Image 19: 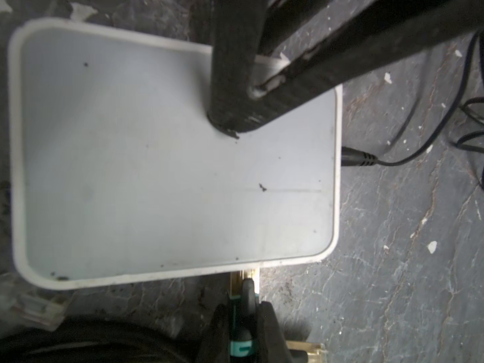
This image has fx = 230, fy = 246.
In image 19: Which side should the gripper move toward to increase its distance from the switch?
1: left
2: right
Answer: 2
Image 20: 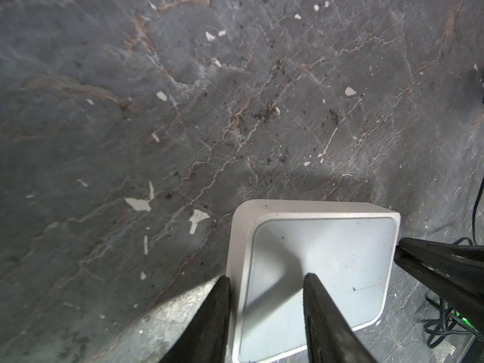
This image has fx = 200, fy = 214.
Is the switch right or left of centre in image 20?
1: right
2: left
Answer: 1
